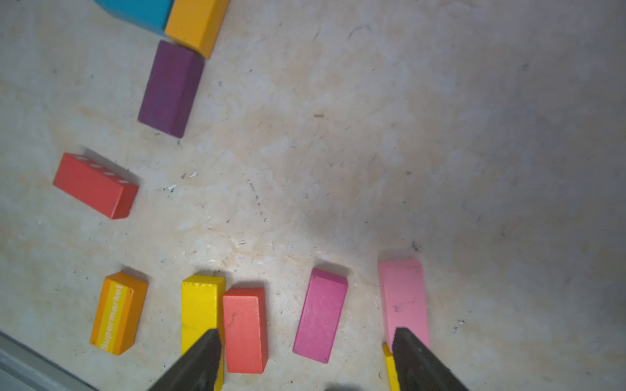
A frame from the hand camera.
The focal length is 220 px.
How big is the sideways gap from the hand to the magenta block at (320,314), and which way? I need it in cm. 0.7 centimetres to the right
What's the spacing between the jaw tips and the red block at (244,330)? I need it in cm. 9.6 centimetres
Left or right of the gripper: the pink block at (403,298)? Right
What is the remaining forward travel for the fingers to reach the pink block at (403,298)? I need it in cm. 4.8 centimetres
